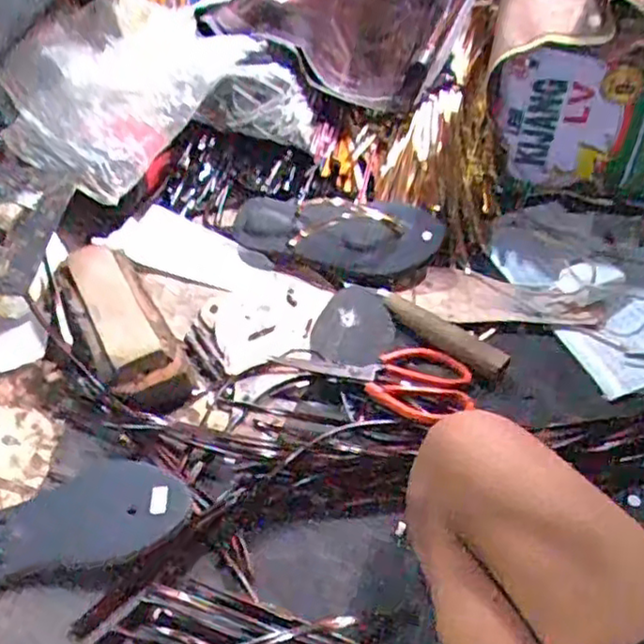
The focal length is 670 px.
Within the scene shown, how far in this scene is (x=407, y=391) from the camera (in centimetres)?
68.1

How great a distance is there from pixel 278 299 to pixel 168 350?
6.50 inches

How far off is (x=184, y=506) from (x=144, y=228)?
40.8 cm

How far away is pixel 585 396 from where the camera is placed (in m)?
0.697

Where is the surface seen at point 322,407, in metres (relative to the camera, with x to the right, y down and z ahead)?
(0.000, 0.085, 0.668)

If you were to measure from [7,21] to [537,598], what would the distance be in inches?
36.48

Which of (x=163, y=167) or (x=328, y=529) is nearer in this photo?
(x=328, y=529)

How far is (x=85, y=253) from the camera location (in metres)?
0.779

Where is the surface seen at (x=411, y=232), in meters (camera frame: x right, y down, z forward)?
(0.105, -0.105, 0.786)

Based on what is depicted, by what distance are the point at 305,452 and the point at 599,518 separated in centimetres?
25.5

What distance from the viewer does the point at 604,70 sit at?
768 mm

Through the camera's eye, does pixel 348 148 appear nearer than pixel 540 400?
No

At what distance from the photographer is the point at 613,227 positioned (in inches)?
33.58

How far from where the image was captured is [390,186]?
2.841ft

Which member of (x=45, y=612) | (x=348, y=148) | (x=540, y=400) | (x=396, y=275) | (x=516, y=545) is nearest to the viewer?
(x=516, y=545)

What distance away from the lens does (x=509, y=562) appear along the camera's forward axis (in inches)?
18.86

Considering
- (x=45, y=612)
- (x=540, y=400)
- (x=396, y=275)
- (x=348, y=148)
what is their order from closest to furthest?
(x=45, y=612) < (x=540, y=400) < (x=396, y=275) < (x=348, y=148)

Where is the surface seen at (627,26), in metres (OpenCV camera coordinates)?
(0.324, -0.313, 0.711)

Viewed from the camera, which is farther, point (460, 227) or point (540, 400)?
point (460, 227)

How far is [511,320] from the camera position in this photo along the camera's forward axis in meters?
0.749

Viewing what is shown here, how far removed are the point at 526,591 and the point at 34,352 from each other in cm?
57.6

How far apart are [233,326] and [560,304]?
37.0 centimetres

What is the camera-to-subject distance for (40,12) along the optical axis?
91.6cm
